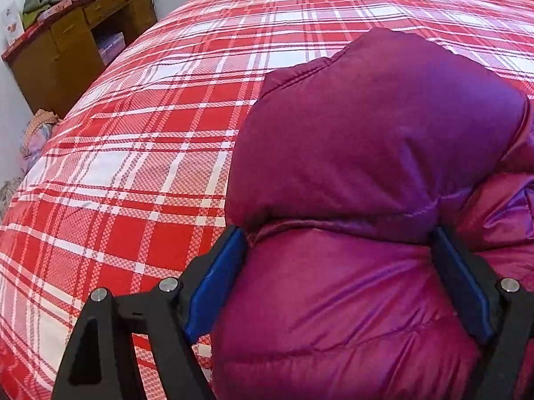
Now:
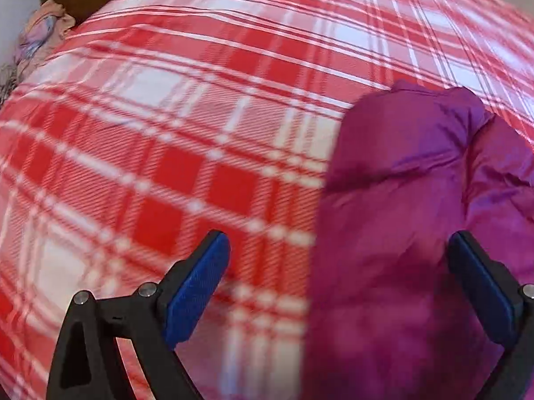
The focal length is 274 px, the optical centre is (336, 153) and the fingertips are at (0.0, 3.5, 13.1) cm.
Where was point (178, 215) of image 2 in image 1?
[126, 279]
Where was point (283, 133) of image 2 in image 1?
[215, 178]
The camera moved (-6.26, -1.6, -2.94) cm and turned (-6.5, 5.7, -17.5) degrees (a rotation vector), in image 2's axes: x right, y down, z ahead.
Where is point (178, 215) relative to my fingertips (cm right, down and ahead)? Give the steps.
Match in image 1: (126, 279)
Lens distortion: too large to triangulate
Estimated depth: about 13.8 cm
Right of the camera: about -9.2 cm
Down from the camera: about 3.6 cm
From the fingertips = (right, down, depth) - fingertips = (-9.2, 3.6, 13.8) - (0.0, 3.5, 13.1) = (-9.2, 0.1, 0.7) cm
Between the fingers? no
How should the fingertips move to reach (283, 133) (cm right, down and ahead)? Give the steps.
Match in image 1: (215, 178)
Lens distortion: too large to triangulate
Estimated depth: about 19.6 cm
Right of the camera = (x - centre x) * depth / focal length = (283 - 336) * 19.6 / 274 = -3.8 cm
Down from the camera = (y - centre y) * depth / focal length = (133 - 153) * 19.6 / 274 = -1.4 cm
From the fingertips = (right, down, depth) - fingertips = (-3.8, -1.4, 19.6) - (0.0, 3.5, 13.1) = (-3.8, -4.9, 6.5) cm
Between the fingers? no
